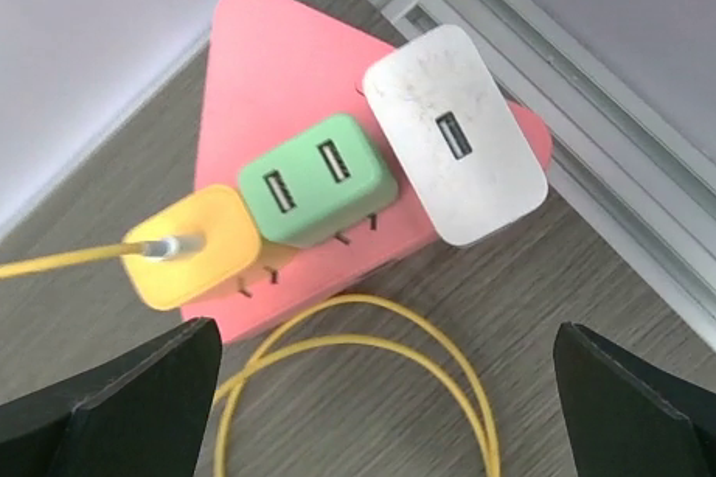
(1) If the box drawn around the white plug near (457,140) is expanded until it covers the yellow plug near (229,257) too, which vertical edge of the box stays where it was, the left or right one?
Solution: Right
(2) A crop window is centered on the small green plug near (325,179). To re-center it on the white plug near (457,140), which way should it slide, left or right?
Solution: Right
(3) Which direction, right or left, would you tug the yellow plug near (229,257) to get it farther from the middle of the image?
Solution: Left
